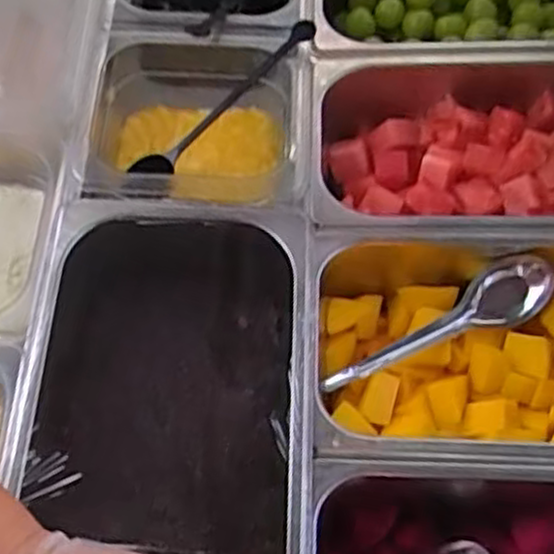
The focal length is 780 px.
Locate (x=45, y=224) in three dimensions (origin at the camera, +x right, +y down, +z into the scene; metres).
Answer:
(-0.162, -0.036, 0.544)

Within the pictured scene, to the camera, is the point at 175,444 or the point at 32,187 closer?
the point at 175,444

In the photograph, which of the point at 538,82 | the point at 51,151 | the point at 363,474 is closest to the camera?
the point at 363,474

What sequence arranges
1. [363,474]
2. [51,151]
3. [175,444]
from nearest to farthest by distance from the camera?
[363,474] < [175,444] < [51,151]

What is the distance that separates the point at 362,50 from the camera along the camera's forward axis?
0.649 m

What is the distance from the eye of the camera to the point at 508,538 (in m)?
0.483

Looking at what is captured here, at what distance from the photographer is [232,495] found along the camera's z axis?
514mm

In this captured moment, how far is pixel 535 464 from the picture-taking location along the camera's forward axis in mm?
460

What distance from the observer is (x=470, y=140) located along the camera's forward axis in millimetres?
642

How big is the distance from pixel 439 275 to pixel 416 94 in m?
0.163

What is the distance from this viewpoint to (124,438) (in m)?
0.522

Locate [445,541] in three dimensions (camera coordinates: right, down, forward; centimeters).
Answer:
(10.7, 16.8, 49.0)

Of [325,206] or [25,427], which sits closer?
[25,427]

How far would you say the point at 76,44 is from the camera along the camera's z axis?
63.5 centimetres

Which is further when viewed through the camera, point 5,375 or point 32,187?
point 32,187

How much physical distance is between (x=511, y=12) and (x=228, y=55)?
0.266 m

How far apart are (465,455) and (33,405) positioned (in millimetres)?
263

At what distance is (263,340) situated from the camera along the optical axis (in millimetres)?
561

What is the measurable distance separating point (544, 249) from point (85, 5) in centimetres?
40.4

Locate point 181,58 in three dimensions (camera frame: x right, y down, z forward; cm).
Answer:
(-8.0, -17.9, 65.8)

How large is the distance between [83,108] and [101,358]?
0.628 feet

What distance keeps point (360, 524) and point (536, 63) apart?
1.278 ft

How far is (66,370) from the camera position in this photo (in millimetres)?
528
